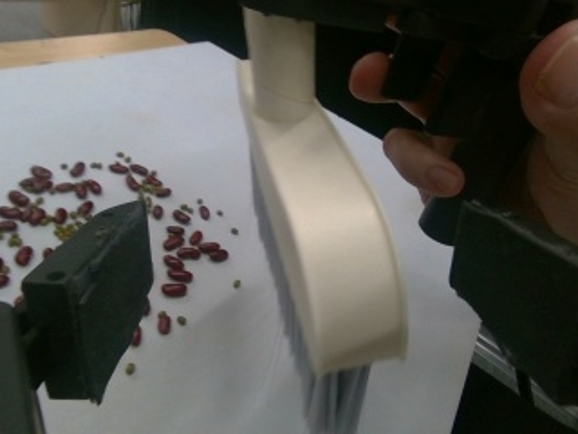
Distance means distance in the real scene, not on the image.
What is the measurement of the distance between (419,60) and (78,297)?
13.7 centimetres

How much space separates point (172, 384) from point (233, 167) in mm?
221

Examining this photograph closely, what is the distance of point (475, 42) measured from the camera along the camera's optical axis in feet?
0.35

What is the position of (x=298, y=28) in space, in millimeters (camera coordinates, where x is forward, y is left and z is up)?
(107, -2, 51)

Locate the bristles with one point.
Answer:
(331,398)

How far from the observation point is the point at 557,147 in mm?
125

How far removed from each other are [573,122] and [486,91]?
2.5 centimetres

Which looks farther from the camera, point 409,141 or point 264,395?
point 264,395

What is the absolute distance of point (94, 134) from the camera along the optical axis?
34.7cm

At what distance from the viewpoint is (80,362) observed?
0.224 ft

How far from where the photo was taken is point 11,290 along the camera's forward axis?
214 millimetres

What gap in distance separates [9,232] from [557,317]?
286 millimetres

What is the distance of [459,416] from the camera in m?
0.27

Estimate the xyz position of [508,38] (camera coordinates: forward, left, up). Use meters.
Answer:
(0.104, -0.056, 0.046)

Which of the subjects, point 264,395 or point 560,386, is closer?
point 560,386

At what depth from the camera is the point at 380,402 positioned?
24.1 cm

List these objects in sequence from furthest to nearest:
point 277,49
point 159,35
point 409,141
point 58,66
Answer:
point 159,35 → point 58,66 → point 409,141 → point 277,49

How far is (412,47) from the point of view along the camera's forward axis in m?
0.14
